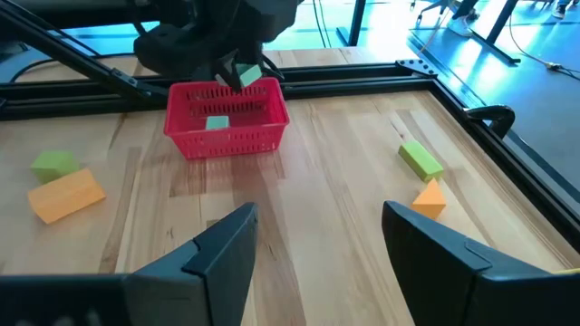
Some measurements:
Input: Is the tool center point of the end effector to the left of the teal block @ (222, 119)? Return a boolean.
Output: False
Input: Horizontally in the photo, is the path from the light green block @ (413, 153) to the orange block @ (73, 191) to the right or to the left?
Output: Left.
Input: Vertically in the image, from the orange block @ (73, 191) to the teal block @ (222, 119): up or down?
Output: Up.
